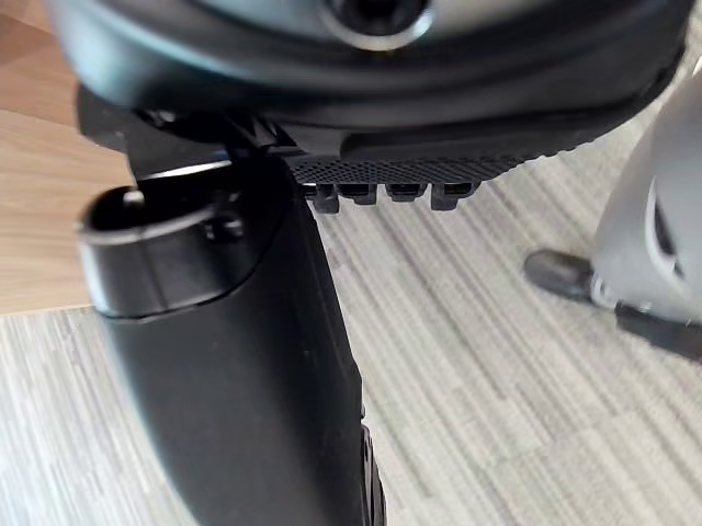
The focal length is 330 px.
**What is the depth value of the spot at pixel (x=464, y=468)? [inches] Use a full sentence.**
From the viewpoint of this photo, the spot at pixel (x=464, y=468) is 22.8 inches away.

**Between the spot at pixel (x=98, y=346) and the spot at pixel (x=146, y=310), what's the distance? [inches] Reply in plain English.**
Straight-line distance, the spot at pixel (x=98, y=346) to the spot at pixel (x=146, y=310): 59.0 inches.

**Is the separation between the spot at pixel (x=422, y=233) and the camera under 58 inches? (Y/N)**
Y

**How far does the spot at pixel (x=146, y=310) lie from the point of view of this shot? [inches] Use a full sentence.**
From the lens, the spot at pixel (x=146, y=310) is about 1.5 inches away.

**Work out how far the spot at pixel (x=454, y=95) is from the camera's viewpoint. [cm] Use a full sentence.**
The camera is separated from the spot at pixel (x=454, y=95) by 4.7 centimetres.

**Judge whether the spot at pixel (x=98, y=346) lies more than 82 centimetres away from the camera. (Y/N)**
Y

